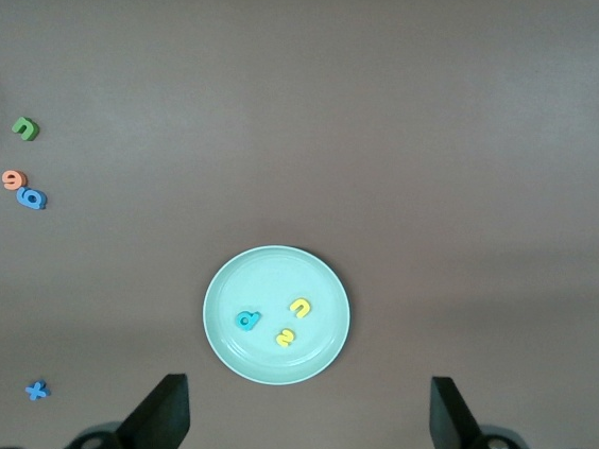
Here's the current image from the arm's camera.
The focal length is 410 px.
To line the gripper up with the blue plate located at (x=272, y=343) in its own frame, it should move 82 millimetres left and 140 millimetres down.
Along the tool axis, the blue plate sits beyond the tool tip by 407 millimetres.
